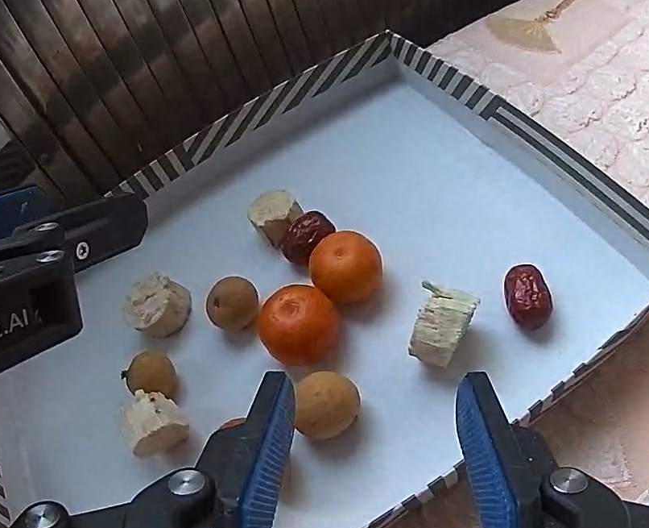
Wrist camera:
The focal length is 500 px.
<question>Need depth of pixel (306, 224) from the camera.</question>
<answer>23.9 cm</answer>
<question>Does the camera see pixel (18, 482) at a greater distance than pixel (423, 110)? (yes/no)</question>
<answer>no</answer>
<question>Between pixel (453, 48) and pixel (414, 175), which is at greater depth?</question>
<answer>pixel (453, 48)</answer>
